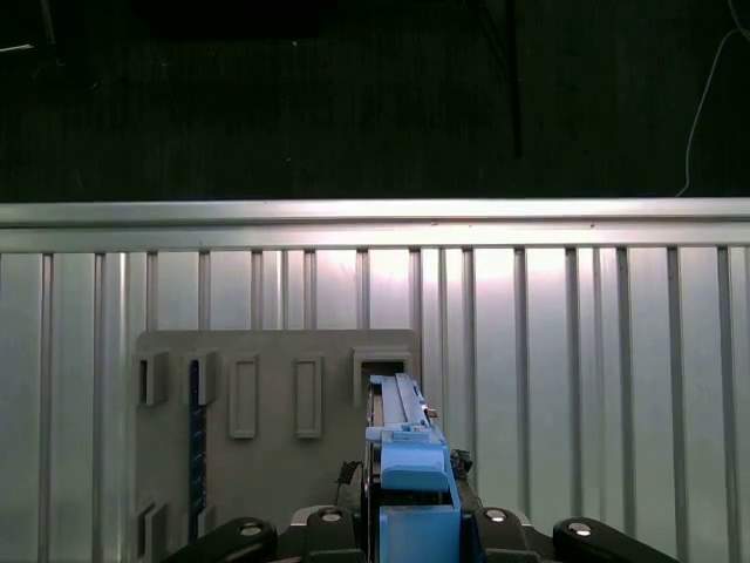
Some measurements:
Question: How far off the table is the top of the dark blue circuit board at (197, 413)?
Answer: 1.1 inches

